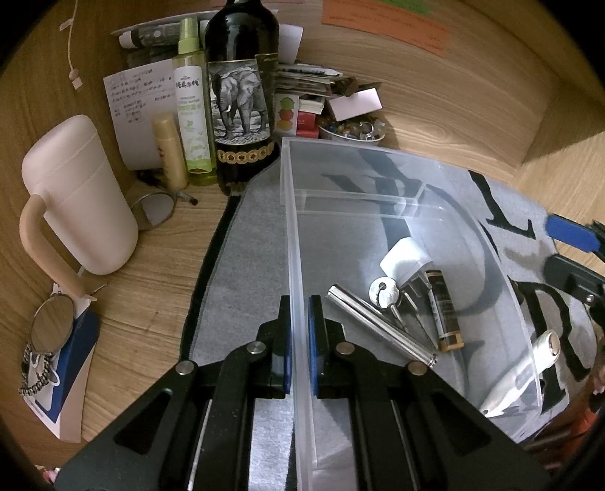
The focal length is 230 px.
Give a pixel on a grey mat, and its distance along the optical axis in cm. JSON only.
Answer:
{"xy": [242, 264], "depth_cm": 19.7}

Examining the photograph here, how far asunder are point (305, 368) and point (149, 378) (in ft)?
0.47

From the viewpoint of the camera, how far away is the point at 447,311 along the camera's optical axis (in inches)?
6.75

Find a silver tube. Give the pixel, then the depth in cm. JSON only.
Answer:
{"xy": [378, 324], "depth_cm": 15.8}

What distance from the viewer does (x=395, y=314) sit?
16.6 centimetres

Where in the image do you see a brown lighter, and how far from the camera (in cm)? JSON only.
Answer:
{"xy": [444, 310], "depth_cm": 17.3}

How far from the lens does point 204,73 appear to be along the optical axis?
6.72 inches

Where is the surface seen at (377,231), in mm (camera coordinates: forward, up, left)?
(231, 14, -76)

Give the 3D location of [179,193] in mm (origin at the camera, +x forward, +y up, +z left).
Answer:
(259, 64, 157)

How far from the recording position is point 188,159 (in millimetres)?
247

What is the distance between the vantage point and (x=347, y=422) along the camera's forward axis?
0.403ft

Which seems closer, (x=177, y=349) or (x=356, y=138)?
(x=177, y=349)

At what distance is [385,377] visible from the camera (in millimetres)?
66

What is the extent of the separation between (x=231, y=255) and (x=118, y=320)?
130mm

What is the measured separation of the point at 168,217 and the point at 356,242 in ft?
0.69

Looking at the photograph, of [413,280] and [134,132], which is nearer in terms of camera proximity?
[413,280]

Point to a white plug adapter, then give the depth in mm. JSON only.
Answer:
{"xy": [404, 260], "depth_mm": 174}

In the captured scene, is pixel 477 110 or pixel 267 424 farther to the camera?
pixel 477 110

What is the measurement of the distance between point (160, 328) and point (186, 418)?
5.76 inches

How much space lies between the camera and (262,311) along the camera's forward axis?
17.2 cm

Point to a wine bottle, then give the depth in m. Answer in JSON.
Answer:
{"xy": [240, 94], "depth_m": 0.167}

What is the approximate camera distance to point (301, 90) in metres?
0.23

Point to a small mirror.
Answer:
(50, 324)
